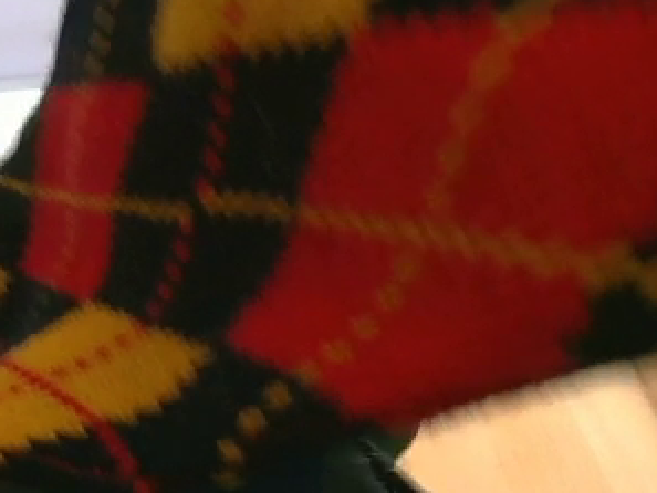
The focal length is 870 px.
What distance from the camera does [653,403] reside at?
484 mm

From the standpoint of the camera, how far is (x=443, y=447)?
396mm

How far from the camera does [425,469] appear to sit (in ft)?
1.253

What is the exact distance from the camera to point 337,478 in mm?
132

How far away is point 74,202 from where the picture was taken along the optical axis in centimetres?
12.4

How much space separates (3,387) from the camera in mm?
111

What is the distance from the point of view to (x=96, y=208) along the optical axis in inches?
4.60
